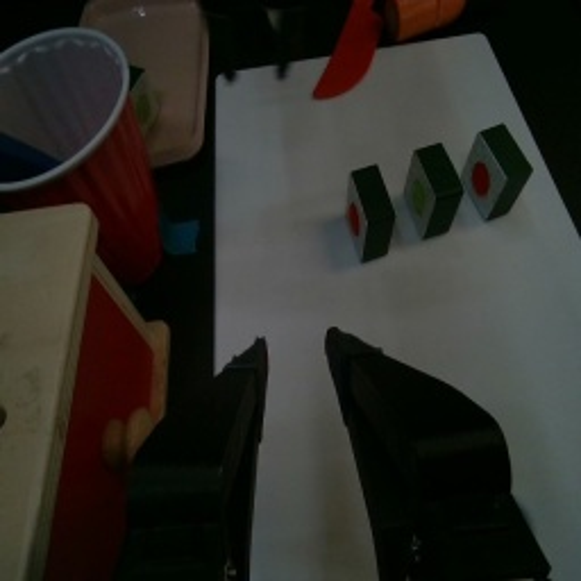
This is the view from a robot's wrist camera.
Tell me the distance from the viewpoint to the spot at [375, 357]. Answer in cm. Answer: about 11.2 centimetres
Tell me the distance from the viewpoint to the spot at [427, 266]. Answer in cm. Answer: about 24.6 centimetres
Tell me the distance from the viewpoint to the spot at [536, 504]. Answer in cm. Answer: about 18.6 centimetres
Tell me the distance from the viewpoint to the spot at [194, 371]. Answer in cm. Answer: about 23.1 centimetres
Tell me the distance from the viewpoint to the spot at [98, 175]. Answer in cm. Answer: about 18.4 centimetres
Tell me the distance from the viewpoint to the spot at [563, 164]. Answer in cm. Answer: about 27.2 centimetres
